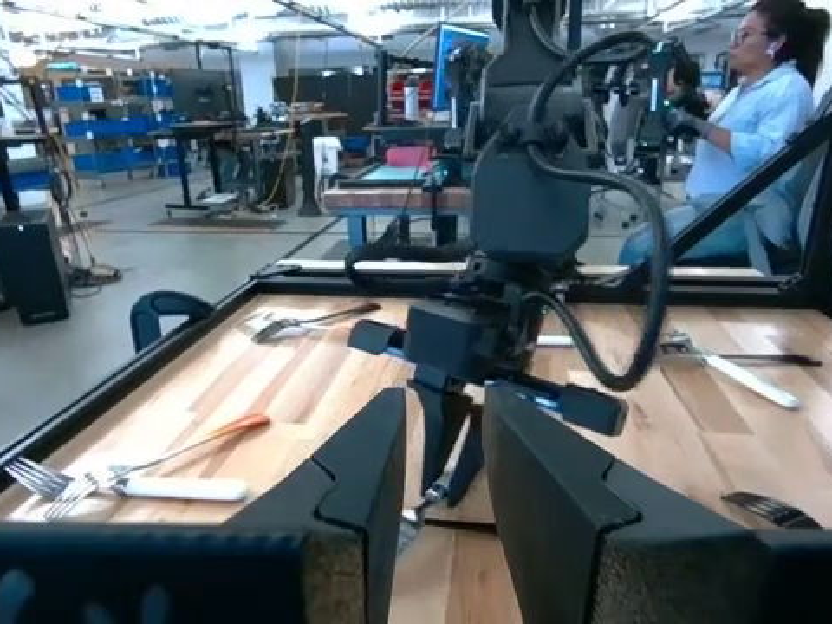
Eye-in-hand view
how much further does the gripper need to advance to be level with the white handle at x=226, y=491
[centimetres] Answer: 22.0
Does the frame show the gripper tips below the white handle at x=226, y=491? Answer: no
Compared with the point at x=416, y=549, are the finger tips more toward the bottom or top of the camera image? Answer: top
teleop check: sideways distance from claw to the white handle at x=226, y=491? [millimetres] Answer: 129 left
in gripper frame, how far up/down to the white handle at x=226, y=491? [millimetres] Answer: 186 down
